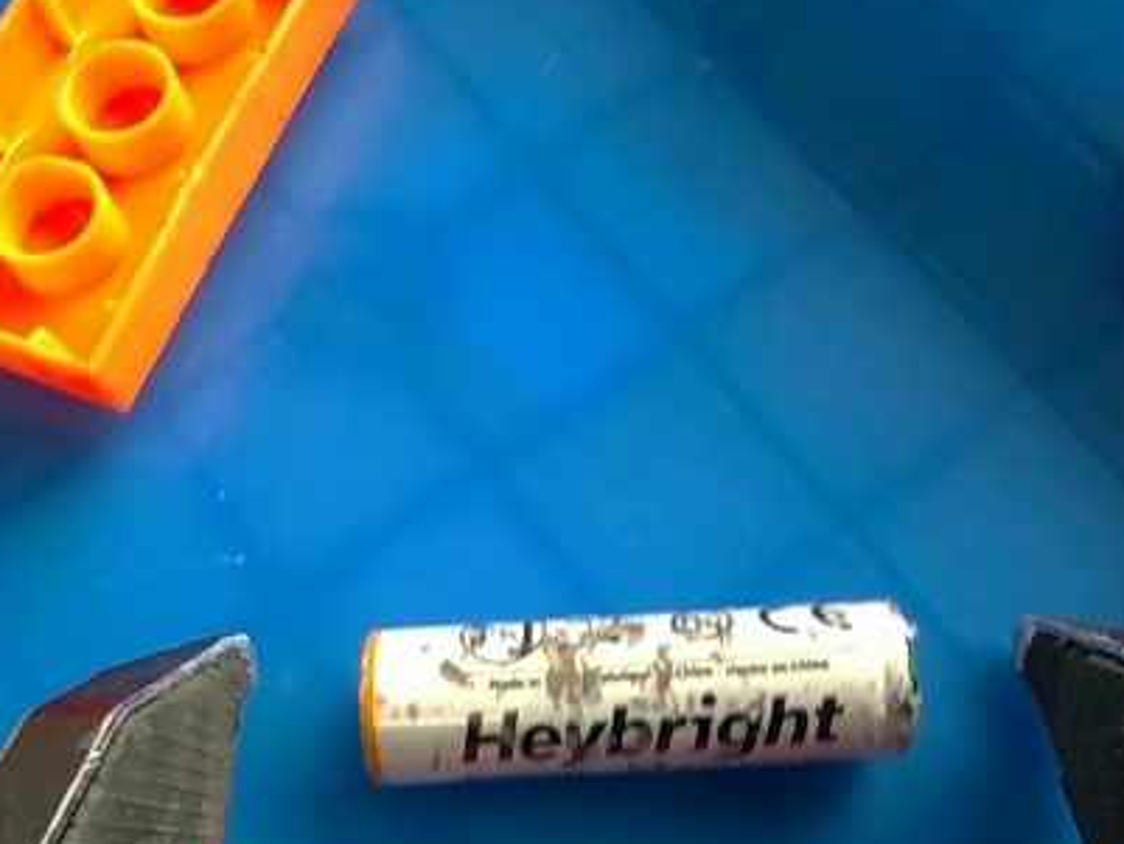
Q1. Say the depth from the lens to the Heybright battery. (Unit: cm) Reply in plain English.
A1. It's 9.0 centimeters away.

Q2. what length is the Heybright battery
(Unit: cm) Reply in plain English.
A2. That's around 4.6 centimeters.

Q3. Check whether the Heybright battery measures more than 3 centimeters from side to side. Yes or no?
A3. No.

